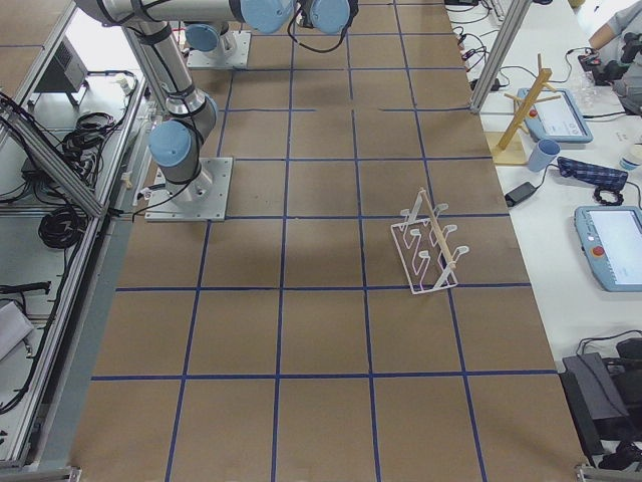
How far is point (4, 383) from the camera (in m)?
1.565
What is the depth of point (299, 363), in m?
0.961
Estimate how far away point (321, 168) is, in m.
1.280
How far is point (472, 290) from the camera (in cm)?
105.5
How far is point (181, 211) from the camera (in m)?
1.182
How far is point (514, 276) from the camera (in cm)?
107.3
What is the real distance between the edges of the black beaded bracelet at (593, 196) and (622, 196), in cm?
9.6
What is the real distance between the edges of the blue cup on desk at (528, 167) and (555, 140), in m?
0.128
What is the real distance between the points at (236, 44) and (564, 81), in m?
1.425
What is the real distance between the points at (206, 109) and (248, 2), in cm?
55.5
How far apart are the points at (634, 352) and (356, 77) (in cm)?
127.9
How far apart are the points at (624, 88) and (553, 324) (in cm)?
133.7
